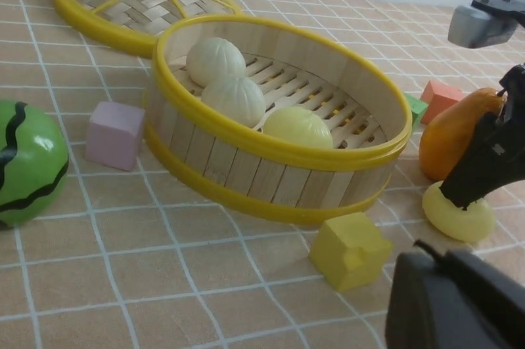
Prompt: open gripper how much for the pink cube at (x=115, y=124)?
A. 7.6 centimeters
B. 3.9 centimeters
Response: B.

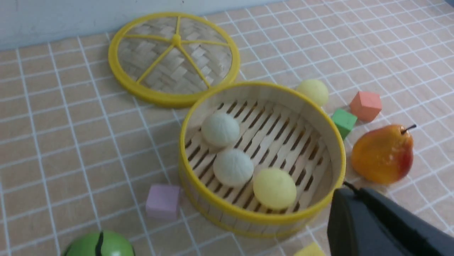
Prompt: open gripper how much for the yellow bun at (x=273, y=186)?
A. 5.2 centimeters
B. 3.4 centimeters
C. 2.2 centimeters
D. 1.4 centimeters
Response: A.

